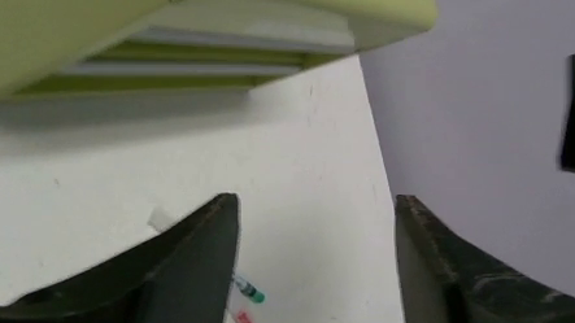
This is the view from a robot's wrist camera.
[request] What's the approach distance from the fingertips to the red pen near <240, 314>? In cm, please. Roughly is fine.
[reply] 9 centimetres
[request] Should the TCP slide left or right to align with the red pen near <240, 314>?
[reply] Left
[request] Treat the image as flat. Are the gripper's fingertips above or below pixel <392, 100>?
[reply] Below
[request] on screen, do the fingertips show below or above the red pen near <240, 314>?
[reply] Above
